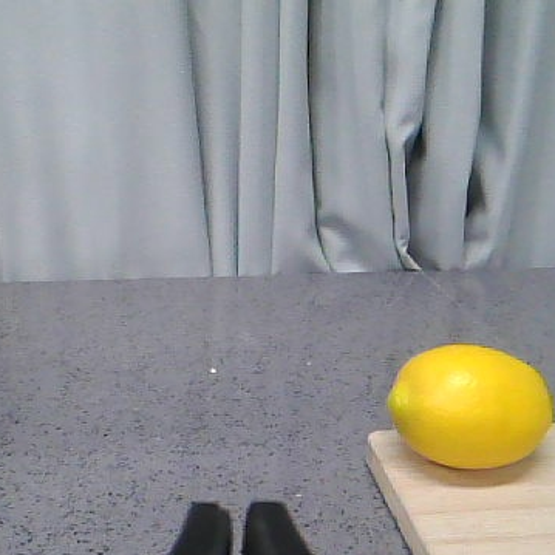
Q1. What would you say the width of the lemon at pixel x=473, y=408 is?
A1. 8.1 cm

